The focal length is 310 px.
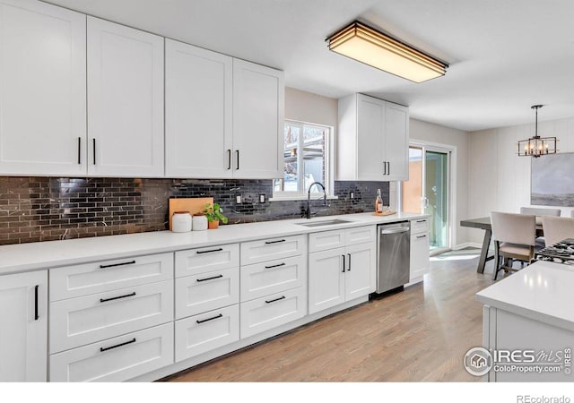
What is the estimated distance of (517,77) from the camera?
3027mm

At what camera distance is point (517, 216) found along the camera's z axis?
145 inches

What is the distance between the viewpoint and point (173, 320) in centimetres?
197

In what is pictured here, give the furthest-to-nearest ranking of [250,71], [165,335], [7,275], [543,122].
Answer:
[543,122], [250,71], [165,335], [7,275]

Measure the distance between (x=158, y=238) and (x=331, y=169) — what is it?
89.1 inches

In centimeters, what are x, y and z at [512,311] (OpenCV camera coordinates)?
(74, 36, 101)

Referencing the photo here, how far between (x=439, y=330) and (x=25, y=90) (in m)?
3.41

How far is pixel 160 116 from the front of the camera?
221 centimetres

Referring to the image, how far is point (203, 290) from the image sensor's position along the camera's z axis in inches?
82.4

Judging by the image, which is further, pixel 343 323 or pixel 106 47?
pixel 343 323

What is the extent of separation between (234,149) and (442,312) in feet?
8.28

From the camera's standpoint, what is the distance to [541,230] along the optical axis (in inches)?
146

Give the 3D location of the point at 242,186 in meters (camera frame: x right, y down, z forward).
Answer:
(-0.44, -0.15, 3.03)

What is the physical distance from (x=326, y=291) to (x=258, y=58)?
84.4 inches

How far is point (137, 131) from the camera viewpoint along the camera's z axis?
212cm

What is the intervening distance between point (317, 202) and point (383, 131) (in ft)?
4.10

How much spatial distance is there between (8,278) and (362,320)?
2.58 meters

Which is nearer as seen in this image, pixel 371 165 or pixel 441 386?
pixel 441 386

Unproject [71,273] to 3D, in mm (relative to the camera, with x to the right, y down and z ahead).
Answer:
(-1153, 386, 1639)

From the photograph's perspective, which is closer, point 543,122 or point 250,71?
point 250,71

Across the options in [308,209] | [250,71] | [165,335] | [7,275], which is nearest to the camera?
[7,275]

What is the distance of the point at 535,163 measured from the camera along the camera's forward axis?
5.18 metres

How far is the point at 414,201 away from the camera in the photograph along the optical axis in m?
5.28
